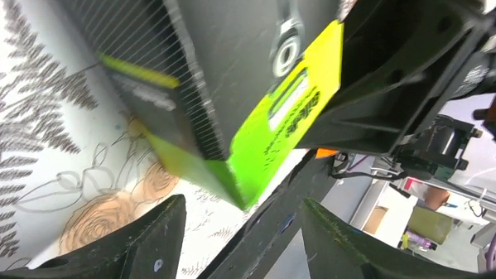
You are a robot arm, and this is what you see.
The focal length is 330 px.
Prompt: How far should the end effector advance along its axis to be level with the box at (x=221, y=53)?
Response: 7 millimetres.

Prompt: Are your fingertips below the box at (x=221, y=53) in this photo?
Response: Yes.

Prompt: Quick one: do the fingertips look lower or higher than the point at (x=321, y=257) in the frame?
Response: Higher.

